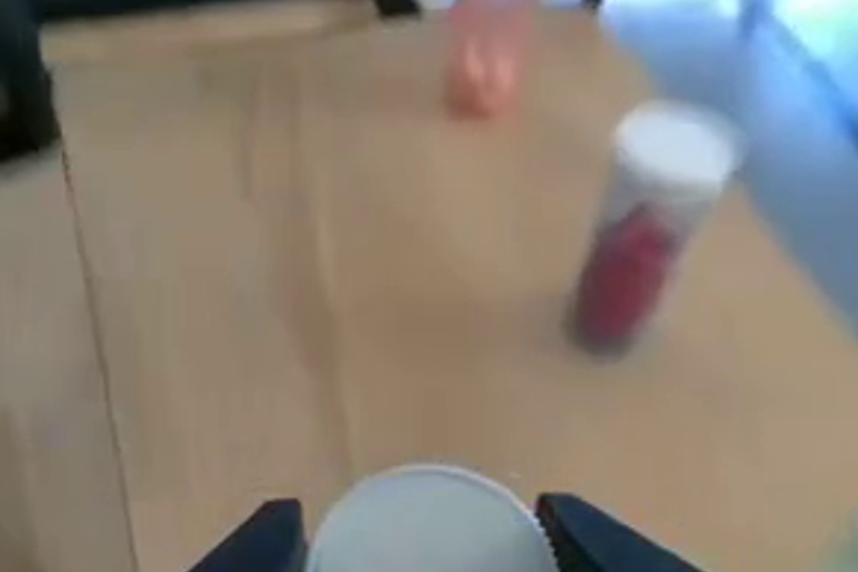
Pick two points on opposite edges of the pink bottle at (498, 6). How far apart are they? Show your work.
True size ≈ 2.4 cm
Edges: (456, 2), (535, 10)
Size in pixels = √((535 - 456)² + (10 - 2)²) = 79 px
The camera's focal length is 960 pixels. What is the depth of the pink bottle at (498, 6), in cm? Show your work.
Distance = focal length · true size / size in pixels = 960 · 2.4 / 79 = 29.2 cm
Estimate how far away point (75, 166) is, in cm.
28.6
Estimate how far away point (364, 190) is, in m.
0.284
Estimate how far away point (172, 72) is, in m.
0.315
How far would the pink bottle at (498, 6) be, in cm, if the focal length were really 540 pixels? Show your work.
Distance = focal length · true size / size in pixels = 540 · 2.4 / 79 = 16.4 cm
